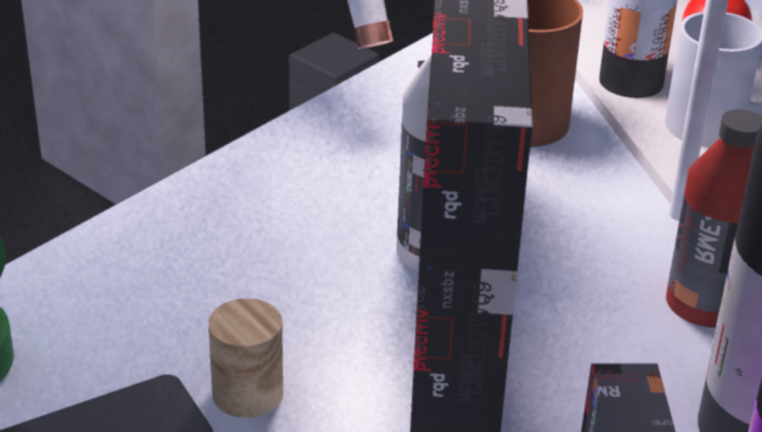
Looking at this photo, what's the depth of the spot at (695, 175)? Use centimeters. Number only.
105.9
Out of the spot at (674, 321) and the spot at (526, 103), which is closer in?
spot at (526, 103)
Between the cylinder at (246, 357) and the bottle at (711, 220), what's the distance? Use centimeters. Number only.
34.4
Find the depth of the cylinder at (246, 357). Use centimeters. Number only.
98.3
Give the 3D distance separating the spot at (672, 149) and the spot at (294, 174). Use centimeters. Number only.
32.7
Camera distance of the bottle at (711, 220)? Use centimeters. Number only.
105.5
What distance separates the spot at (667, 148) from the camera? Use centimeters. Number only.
128.0
